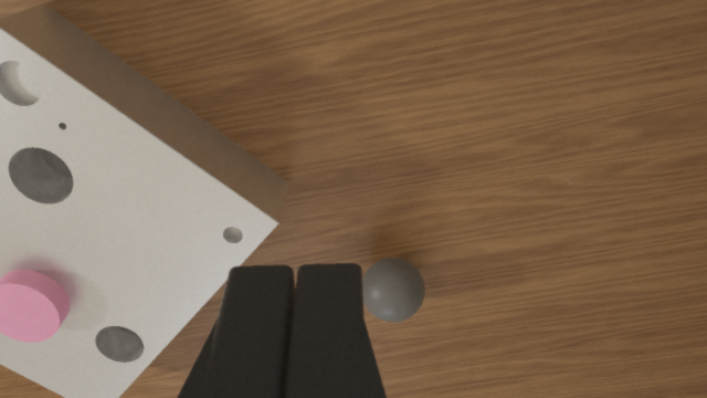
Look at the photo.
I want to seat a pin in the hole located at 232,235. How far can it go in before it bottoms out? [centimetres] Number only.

0.6

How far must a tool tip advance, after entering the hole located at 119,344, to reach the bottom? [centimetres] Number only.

2.6

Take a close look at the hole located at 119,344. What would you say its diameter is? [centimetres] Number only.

3.1

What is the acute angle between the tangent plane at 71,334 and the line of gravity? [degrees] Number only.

90

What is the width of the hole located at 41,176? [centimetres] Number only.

3.4

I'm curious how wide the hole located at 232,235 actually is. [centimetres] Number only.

1.1

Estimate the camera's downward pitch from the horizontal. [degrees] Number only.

62

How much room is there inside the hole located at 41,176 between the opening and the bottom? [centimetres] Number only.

3.3

